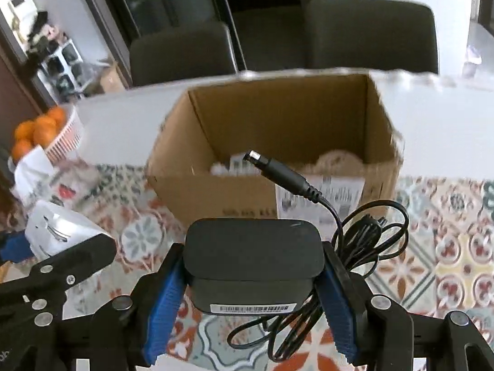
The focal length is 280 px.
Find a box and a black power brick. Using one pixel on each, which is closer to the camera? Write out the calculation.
Box: at (278, 136), depth ≈ 38.7 cm
Black power brick: at (253, 264), depth ≈ 9.8 cm
Comparison: 9.8 < 38.7
Answer: black power brick
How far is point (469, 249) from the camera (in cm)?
26.9
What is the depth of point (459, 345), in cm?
4.9
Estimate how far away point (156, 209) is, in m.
0.44
